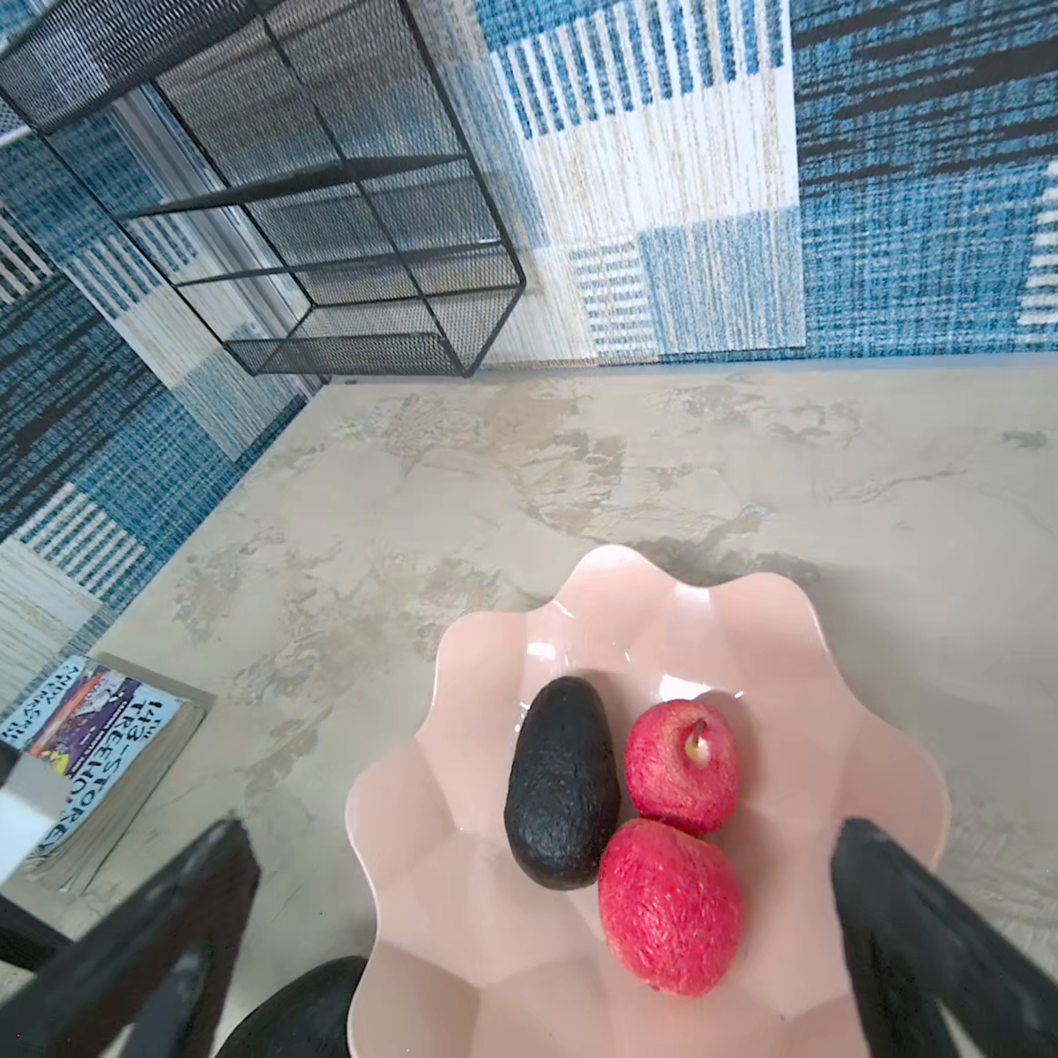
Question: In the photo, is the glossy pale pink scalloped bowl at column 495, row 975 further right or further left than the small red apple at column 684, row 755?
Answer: left

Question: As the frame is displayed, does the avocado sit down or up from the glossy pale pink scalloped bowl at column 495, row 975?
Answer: up

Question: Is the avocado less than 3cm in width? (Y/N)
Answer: N

